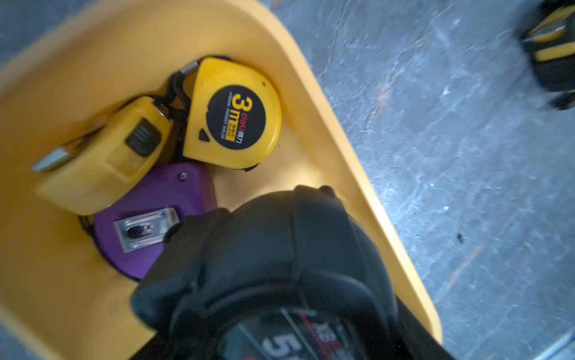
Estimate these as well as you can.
- What's the distance from my viewpoint to pixel (91, 248)? Use cm. Answer in JSON.
- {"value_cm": 12}
- Checking: how far is the purple tape measure at (155, 211) from my camera right now? Use cm. Answer in JSON.
- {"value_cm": 12}
- If you stretched a string from the purple tape measure at (155, 211) straight to pixel (490, 93), how long would it be? Use cm. Answer in JSON.
- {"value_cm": 27}
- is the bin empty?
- No, there are several things in it.
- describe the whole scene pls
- A yellow-orange bin sits on a grey, scuffed surface with yellow and purple tape measures inside. A large dark object with a 5 on its face fills the bottom of the view, close to the camera. Another black and yellow item is partly visible at the top right, outside the bin.
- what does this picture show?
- A close view down into a yellowish bin of tape measures, with a big black object in the foreground.
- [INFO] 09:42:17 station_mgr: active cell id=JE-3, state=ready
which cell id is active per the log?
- JE-3
